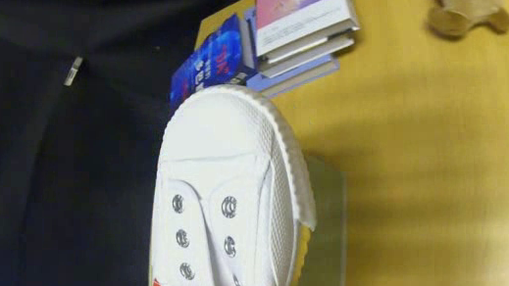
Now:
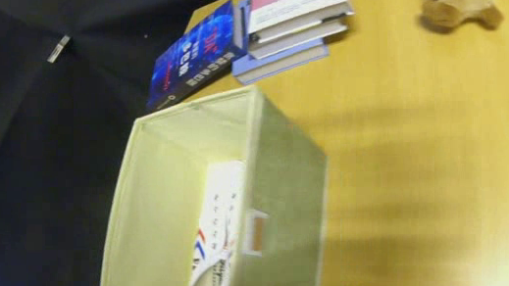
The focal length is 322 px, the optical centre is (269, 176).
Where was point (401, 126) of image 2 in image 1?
[414, 145]
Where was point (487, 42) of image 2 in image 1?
[497, 47]
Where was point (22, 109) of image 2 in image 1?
[47, 133]
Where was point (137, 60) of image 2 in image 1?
[154, 74]
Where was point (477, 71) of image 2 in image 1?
[488, 81]
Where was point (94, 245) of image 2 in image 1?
[136, 254]
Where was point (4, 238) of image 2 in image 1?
[48, 257]
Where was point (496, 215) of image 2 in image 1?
[506, 234]
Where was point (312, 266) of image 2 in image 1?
[336, 282]
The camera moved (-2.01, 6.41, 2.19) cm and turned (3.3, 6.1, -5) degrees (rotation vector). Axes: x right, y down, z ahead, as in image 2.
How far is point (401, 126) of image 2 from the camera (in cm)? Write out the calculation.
In image 1: (414, 145)
Lens distortion: too large to triangulate
Estimated depth ≈ 37.8 cm
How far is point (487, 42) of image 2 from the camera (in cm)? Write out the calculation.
In image 1: (497, 47)
Lens distortion: too large to triangulate
Estimated depth ≈ 33.5 cm
